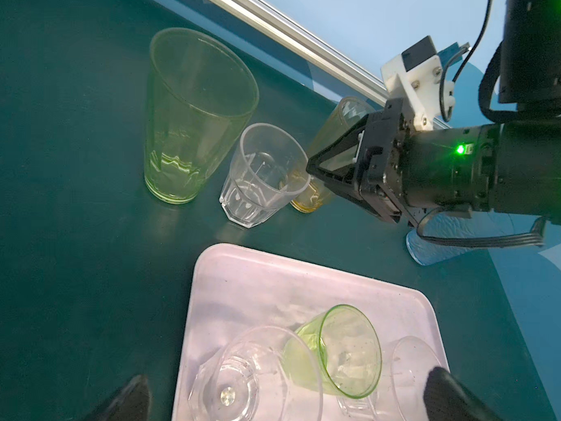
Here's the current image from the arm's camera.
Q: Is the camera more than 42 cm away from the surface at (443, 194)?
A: no
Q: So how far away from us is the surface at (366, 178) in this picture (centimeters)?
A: 18.8 cm
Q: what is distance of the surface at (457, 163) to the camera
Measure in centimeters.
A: 17.3 cm
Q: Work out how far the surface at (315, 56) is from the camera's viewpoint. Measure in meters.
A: 0.464 m
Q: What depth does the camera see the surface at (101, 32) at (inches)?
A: 13.4 in
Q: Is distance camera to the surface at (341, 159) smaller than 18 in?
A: yes
